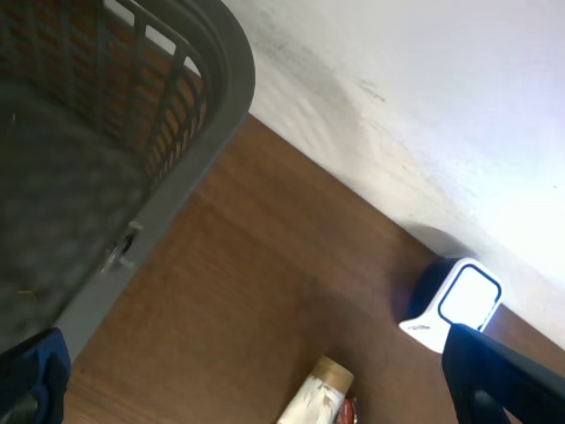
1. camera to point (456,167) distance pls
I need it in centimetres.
47.3
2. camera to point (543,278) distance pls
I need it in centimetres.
56.4
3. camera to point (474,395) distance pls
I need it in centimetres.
8.5
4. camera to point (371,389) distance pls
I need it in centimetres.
53.2
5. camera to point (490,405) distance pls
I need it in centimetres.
8.2
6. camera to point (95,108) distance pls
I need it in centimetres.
40.3
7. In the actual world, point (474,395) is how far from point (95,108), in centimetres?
43.0
